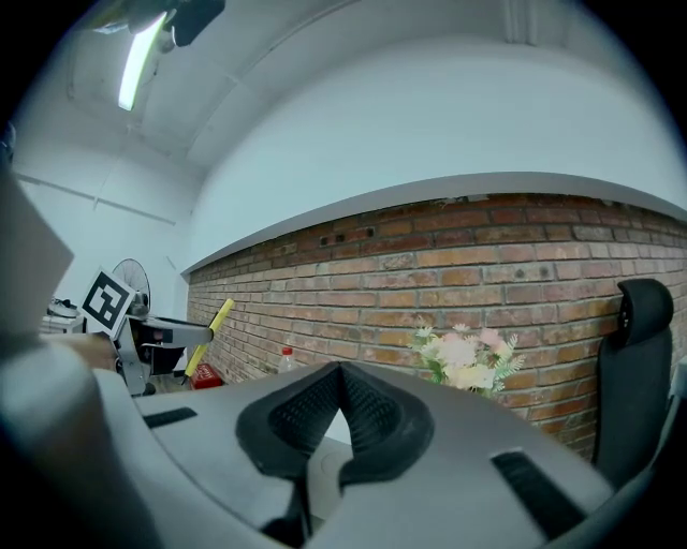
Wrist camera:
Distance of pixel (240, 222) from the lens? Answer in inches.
Close to 29.3 inches.
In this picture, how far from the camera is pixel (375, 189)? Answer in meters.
It's about 0.396 meters away.
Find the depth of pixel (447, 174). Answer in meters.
It's about 0.310 meters away.
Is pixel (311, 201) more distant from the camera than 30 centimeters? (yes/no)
Yes
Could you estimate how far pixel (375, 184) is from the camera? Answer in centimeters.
Close to 39.7 centimeters.
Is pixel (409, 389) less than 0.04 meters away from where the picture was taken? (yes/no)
No
